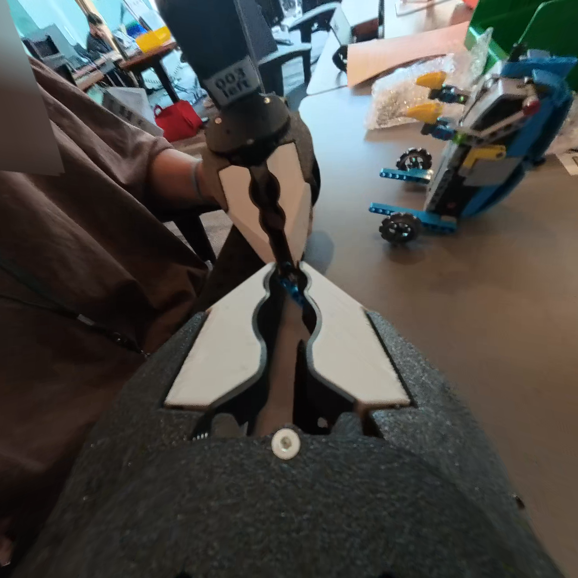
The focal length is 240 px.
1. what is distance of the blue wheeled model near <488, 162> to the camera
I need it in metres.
0.195 m
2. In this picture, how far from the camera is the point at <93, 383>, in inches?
9.9 in
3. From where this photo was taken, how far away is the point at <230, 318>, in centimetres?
9.1 cm
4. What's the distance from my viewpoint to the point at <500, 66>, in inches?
7.1 in
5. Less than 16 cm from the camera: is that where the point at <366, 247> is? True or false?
false
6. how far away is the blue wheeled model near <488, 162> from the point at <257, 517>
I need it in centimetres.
26.5 cm
